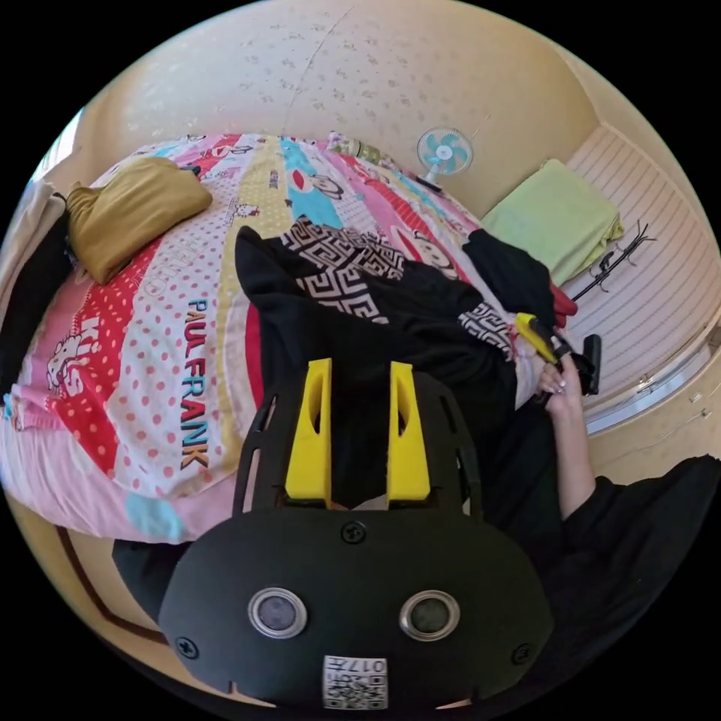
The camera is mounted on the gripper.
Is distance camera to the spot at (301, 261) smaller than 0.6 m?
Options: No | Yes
Yes
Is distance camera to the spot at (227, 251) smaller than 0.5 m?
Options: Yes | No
Yes
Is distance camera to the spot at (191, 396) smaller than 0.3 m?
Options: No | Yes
Yes
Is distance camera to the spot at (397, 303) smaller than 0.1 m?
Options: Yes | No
No
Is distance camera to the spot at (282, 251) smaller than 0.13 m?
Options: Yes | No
No
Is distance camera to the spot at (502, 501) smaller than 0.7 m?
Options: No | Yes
Yes
